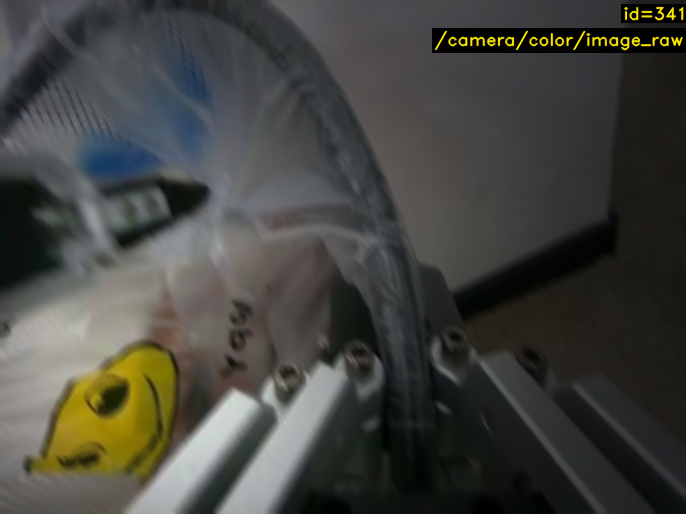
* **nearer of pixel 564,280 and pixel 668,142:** Pixel 564,280
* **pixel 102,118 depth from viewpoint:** 15 cm
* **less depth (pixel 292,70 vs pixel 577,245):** Pixel 292,70
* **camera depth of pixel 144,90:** 15 cm
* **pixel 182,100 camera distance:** 15 cm
